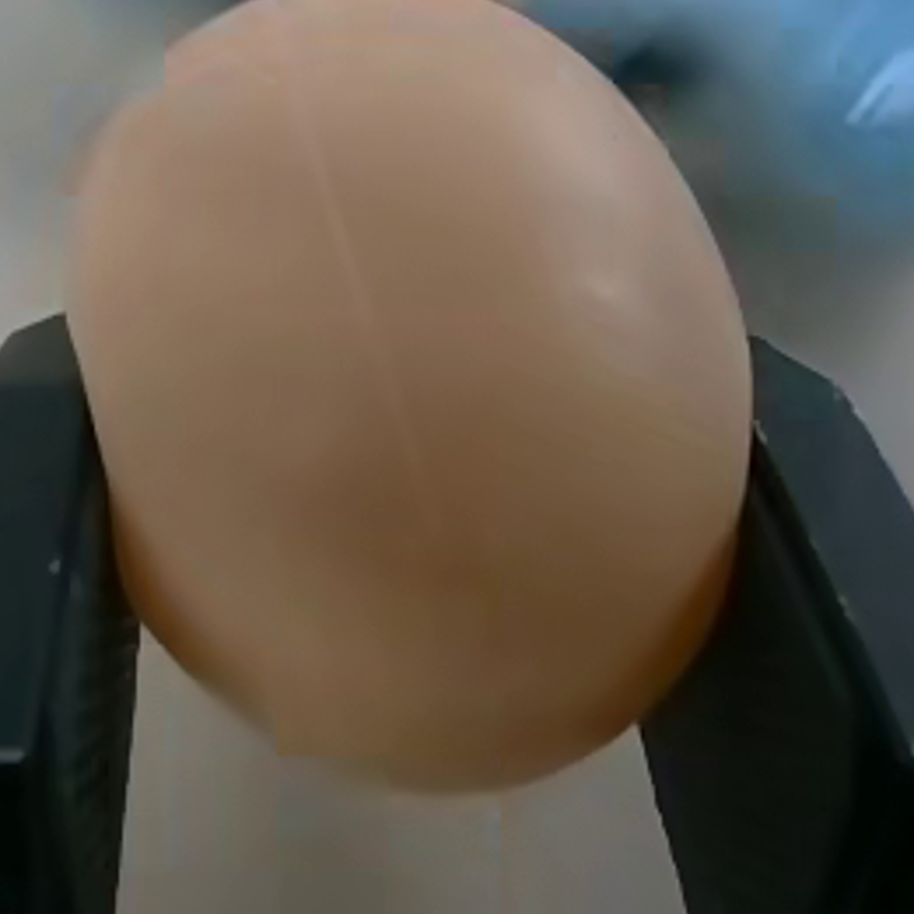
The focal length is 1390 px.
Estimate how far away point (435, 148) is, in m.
0.071
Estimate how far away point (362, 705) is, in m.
0.069
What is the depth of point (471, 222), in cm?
6.9
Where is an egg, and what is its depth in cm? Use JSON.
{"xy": [404, 320], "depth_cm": 6.8}
